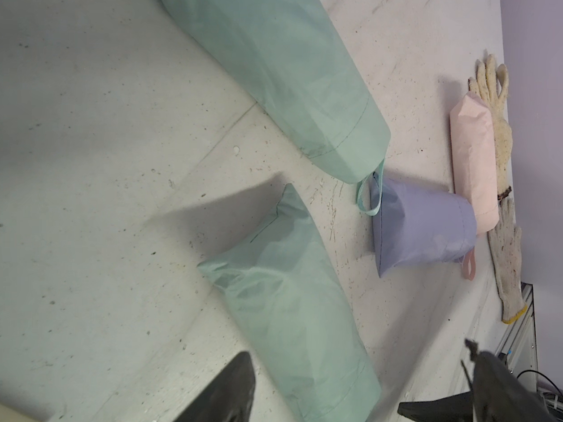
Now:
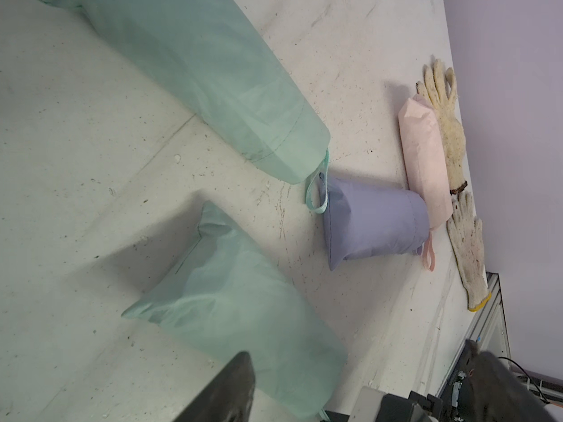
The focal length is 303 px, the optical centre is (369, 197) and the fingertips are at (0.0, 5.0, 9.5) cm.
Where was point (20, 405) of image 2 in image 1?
[74, 408]
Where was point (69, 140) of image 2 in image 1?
[132, 126]
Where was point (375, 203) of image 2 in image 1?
[427, 207]
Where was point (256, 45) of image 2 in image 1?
[327, 30]
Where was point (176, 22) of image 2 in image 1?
[251, 0]
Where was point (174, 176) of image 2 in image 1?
[232, 169]
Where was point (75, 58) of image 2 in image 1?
[141, 36]
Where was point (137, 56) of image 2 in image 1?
[205, 37]
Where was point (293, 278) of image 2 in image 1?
[341, 282]
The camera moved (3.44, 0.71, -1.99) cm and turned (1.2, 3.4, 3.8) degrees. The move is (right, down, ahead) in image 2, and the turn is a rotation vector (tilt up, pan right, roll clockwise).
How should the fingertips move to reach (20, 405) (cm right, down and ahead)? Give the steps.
Match in image 1: (74, 408)
Lens distortion: small
With the camera's turn undone = (74, 408) rotated by (-1.2, -3.4, -3.8) degrees = (48, 453)
Parallax in y = 453 - 405 = 48 px
Pixels from centre = 453 - 197 = 256 px
Depth = (focal length * move down - pixels from centre * move ahead) / parallax = (303 * 0.71 - 256 * (-1.99)) / 48 = (215.13 - (-509.44)) / 48 = 724.57 / 48 = 15.1 cm
Right of the camera ≈ -17.5 cm
Down from the camera ≈ 9.8 cm
Offset = (right, down, depth) - fingertips = (-17.5, 9.8, 15.1) - (0.0, 5.0, 9.5) = (-17.5, 4.8, 5.6) cm
Would the fingertips close on that exact spot? no
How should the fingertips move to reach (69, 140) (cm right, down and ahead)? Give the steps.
Match in image 1: (132, 126)
Lens distortion: small
With the camera's turn undone = (132, 126) rotated by (-1.2, -3.4, -3.8) degrees = (98, 146)
Parallax in x = 98 - 69 = 29 px
Pixels from centre = 98 - 369 = -271 px
Depth = (focal length * move right - pixels from centre * move ahead) / parallax = (303 * 3.44 - (-271) * (-1.99)) / 29 = (1042.32 - 539.29) / 29 = 503.03 / 29 = 17.3 cm
Right of the camera ≈ -17.2 cm
Down from the camera ≈ -3.1 cm
Offset = (right, down, depth) - fingertips = (-17.2, -3.1, 17.3) - (0.0, 5.0, 9.5) = (-17.2, -8.1, 7.8) cm
Would the fingertips close on that exact spot? no
